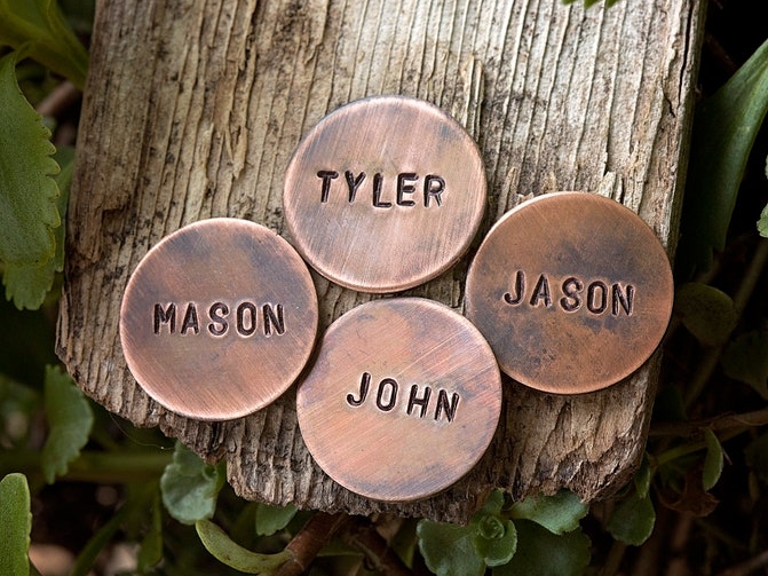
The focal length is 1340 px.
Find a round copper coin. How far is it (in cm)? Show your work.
Position in the image: (571, 291)
Endpoints: (468, 289), (672, 296)
Apparent size = √((672 − 468)² + (296 − 289)²) = 204 px
True size ≈ 2.5 cm
Depth = focal length × true size ÷ apparent size = 1340 × 2.5 ÷ 204 = 16.4 cm
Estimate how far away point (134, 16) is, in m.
0.182
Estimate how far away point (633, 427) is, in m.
0.165
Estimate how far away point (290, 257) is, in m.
0.169
